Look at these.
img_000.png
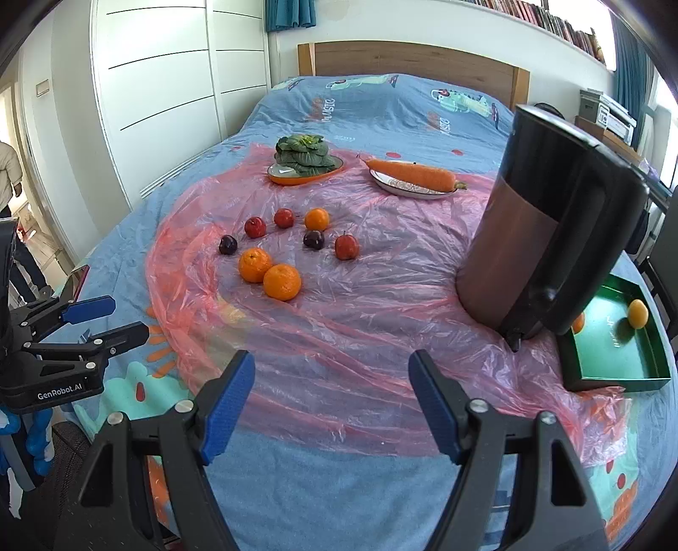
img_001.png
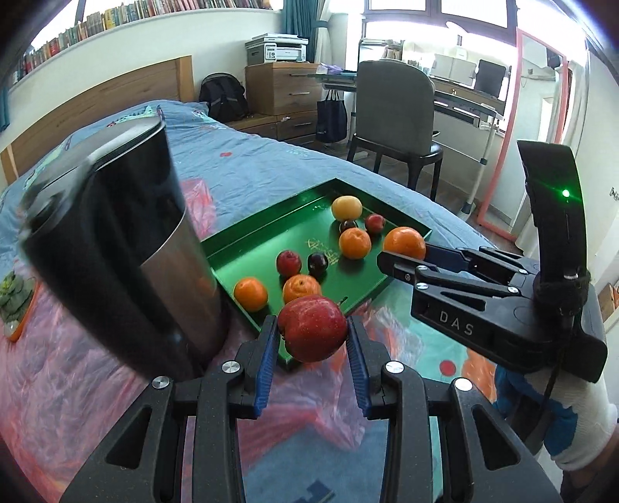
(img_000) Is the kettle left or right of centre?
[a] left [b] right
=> b
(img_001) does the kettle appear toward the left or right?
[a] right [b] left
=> b
